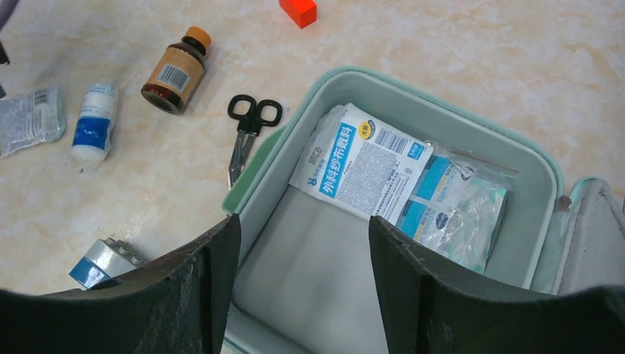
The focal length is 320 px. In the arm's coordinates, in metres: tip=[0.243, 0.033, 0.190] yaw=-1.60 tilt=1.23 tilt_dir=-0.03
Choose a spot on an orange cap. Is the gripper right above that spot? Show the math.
Orange cap: pixel (196, 32)
Going straight down, the gripper lands at: (304, 263)
Offset right in the image ≈ -0.126 m
Offset up in the image ≈ 0.251 m
Image right, in the arm's axes = (cos(yaw), sin(yaw)) = (cos(-1.60), sin(-1.60)) = (-0.029, -1.000)
Image up, in the arm's axes = (-sin(yaw), cos(yaw)) = (1.000, -0.029)
Move = offset right × image right + offset up × image up = -0.126 × (-0.029, -1.000) + 0.251 × (1.000, -0.029) = (0.255, 0.119) m
Target = tip + move = (0.243, 0.033) + (0.255, 0.119) = (0.498, 0.152) m
Distance to move = √(0.255² + 0.119²) = 0.281 m
Lined up (within 0.02 m)? 0.281 ≥ 0.02, so no
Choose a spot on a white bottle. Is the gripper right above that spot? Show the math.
White bottle: pixel (96, 119)
Going straight down, the gripper lands at: (304, 263)
Offset right in the image ≈ -0.222 m
Offset up in the image ≈ 0.144 m
Image right, in the arm's axes = (cos(yaw), sin(yaw)) = (cos(-1.60), sin(-1.60)) = (-0.029, -1.000)
Image up, in the arm's axes = (-sin(yaw), cos(yaw)) = (1.000, -0.029)
Move = offset right × image right + offset up × image up = -0.222 × (-0.029, -1.000) + 0.144 × (1.000, -0.029) = (0.150, 0.218) m
Target = tip + move = (0.243, 0.033) + (0.150, 0.218) = (0.393, 0.251) m
Distance to move = √(0.150² + 0.218²) = 0.265 m
Lined up (within 0.02 m)? 0.265 ≥ 0.02, so no
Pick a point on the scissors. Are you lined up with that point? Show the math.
Scissors: pixel (250, 119)
Going straight down, the gripper lands at: (304, 263)
Offset right in the image ≈ -0.062 m
Offset up in the image ≈ 0.157 m
Image right, in the arm's axes = (cos(yaw), sin(yaw)) = (cos(-1.60), sin(-1.60)) = (-0.029, -1.000)
Image up, in the arm's axes = (-sin(yaw), cos(yaw)) = (1.000, -0.029)
Move = offset right × image right + offset up × image up = -0.062 × (-0.029, -1.000) + 0.157 × (1.000, -0.029) = (0.159, 0.057) m
Target = tip + move = (0.243, 0.033) + (0.159, 0.057) = (0.402, 0.090) m
Distance to move = √(0.159² + 0.057²) = 0.169 m
Lined up (within 0.02 m)? 0.169 ≥ 0.02, so no
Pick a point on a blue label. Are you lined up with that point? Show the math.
Blue label: pixel (346, 132)
Going straight down, the gripper lands at: (304, 263)
Offset right in the image ≈ 0.040 m
Offset up in the image ≈ 0.119 m
Image right, in the arm's axes = (cos(yaw), sin(yaw)) = (cos(-1.60), sin(-1.60)) = (-0.029, -1.000)
Image up, in the arm's axes = (-sin(yaw), cos(yaw)) = (1.000, -0.029)
Move = offset right × image right + offset up × image up = 0.040 × (-0.029, -1.000) + 0.119 × (1.000, -0.029) = (0.118, -0.043) m
Target = tip + move = (0.243, 0.033) + (0.118, -0.043) = (0.361, -0.010) m
Distance to move = √(0.118² + (-0.043)²) = 0.126 m
Lined up (within 0.02 m)? 0.126 ≥ 0.02, so no
